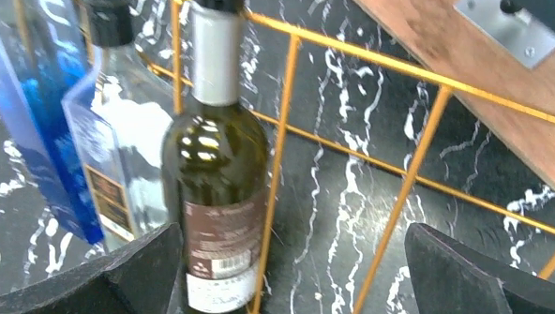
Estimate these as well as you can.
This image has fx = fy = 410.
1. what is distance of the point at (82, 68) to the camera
The point at (82, 68) sits about 356 millimeters away.
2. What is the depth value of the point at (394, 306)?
360 millimeters or so.
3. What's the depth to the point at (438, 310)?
Somewhere near 110 millimeters.
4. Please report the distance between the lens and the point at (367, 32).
441 millimeters.
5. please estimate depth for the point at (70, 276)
The depth is 92 millimeters.
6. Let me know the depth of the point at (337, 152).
It's roughly 416 millimeters from the lens.
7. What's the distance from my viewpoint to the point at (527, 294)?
The point at (527, 294) sits about 74 millimeters away.
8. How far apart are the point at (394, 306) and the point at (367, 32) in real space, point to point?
284 millimeters or so.
